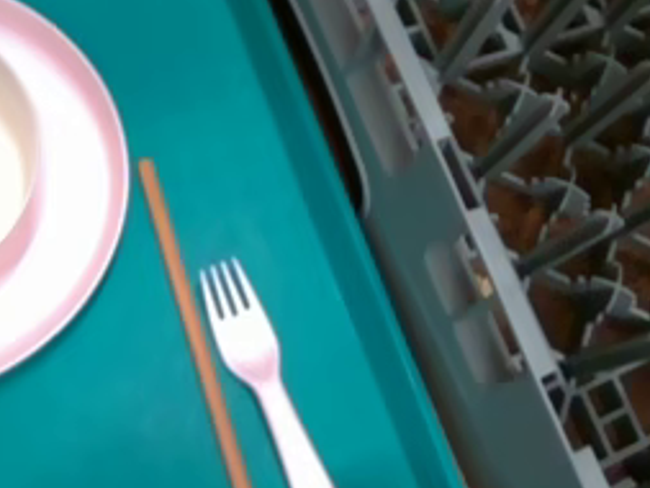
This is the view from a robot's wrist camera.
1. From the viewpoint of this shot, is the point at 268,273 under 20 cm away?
No.
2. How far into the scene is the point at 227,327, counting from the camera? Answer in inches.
Roughly 15 in.
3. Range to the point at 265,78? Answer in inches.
Roughly 16 in.
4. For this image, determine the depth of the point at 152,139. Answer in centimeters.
Roughly 39 cm.
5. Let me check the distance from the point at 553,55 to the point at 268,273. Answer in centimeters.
Roughly 19 cm.
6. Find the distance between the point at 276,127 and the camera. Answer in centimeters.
Roughly 41 cm.
